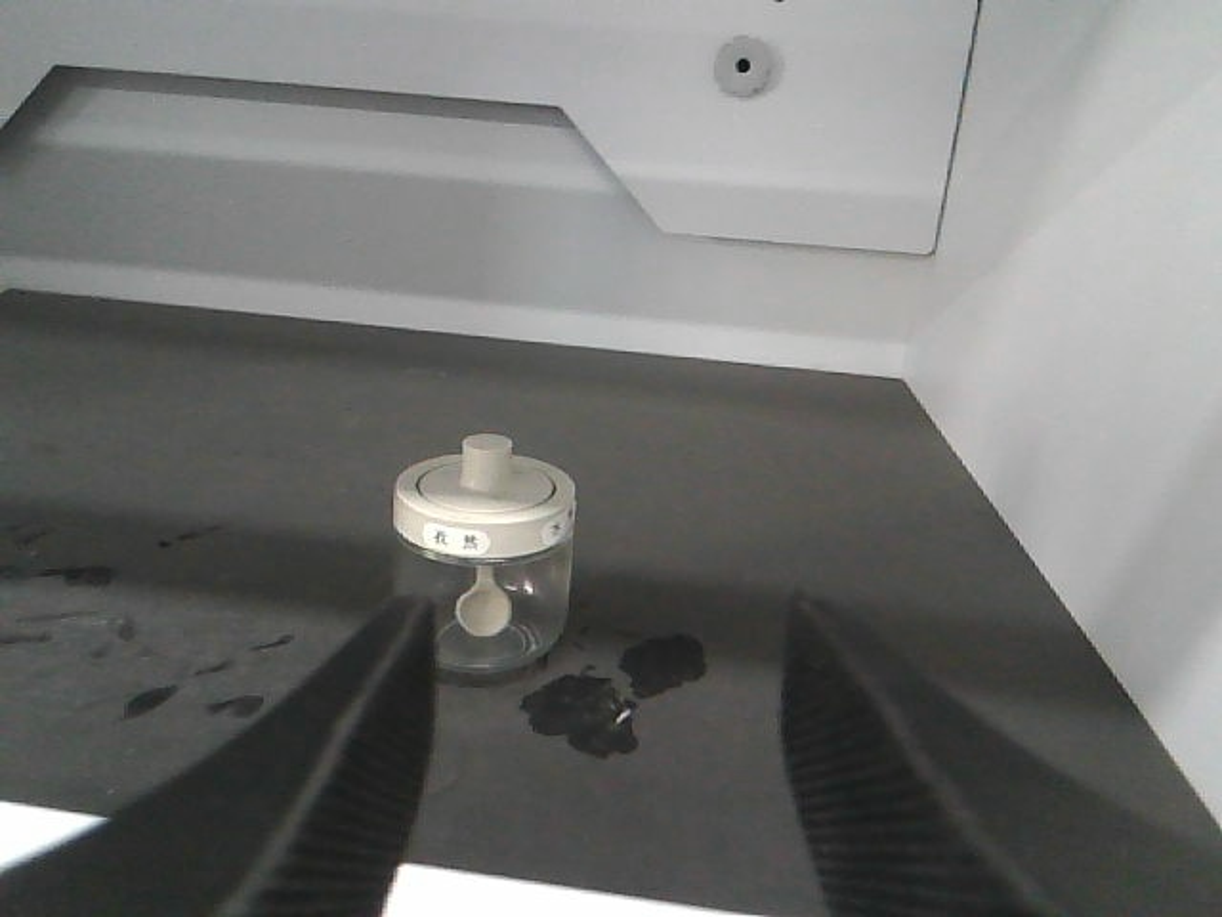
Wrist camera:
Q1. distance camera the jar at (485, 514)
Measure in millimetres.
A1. 391 mm.

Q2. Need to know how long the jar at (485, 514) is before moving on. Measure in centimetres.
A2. 10.7 cm.

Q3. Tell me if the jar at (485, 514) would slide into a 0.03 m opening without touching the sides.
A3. No.

